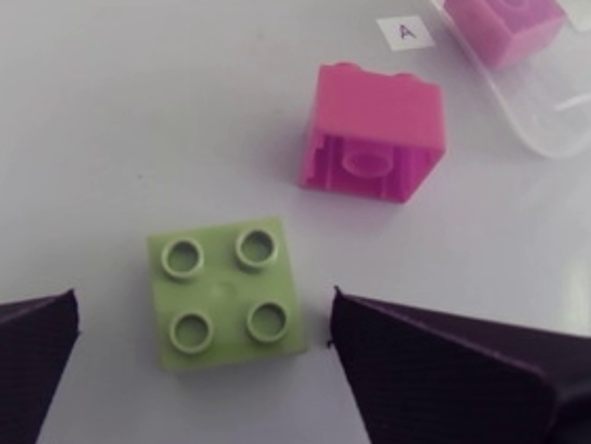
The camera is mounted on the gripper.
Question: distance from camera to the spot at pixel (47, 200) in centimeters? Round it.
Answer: 12

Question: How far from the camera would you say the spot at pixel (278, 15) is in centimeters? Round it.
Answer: 15

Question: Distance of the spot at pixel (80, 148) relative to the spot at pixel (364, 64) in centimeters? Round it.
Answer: 9

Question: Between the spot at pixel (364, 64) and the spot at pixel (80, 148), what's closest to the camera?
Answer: spot at pixel (80, 148)

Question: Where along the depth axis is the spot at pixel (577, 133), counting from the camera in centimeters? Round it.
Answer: 15

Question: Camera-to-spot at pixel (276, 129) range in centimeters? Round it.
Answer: 14

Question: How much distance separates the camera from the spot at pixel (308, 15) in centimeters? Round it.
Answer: 16

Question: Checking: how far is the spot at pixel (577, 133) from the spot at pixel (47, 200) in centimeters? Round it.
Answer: 18

